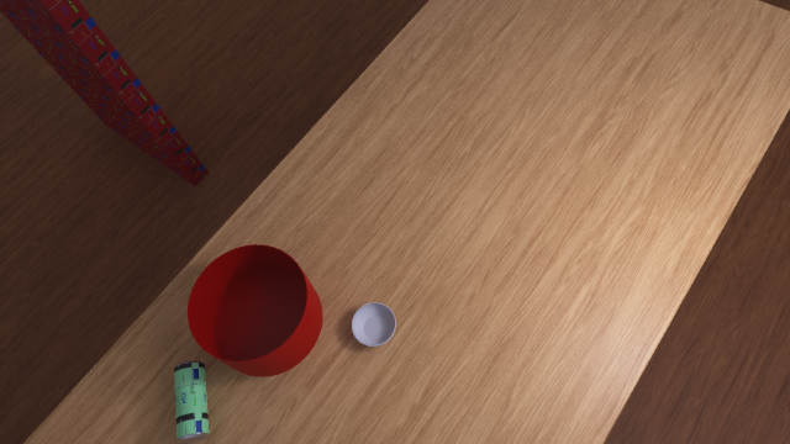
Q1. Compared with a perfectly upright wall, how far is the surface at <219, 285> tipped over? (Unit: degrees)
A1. 1

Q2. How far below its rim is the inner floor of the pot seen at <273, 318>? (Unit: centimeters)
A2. 11

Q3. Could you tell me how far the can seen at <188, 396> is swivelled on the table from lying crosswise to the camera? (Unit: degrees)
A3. 77

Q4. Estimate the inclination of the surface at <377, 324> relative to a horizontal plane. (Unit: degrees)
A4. 0

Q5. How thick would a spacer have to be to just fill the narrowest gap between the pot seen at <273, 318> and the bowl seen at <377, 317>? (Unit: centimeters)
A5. 6

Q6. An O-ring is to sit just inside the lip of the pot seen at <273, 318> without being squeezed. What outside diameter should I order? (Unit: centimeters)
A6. 21

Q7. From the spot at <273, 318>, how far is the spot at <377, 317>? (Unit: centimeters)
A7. 20

